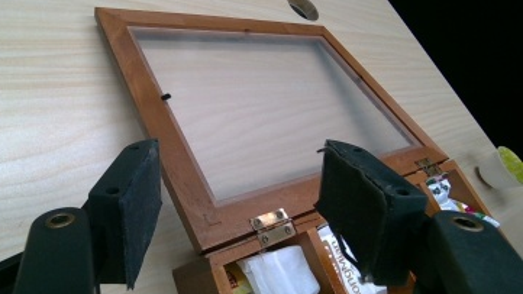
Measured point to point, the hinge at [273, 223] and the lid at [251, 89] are 5.9 inches apart.
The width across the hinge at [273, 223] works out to 0.6 inches.
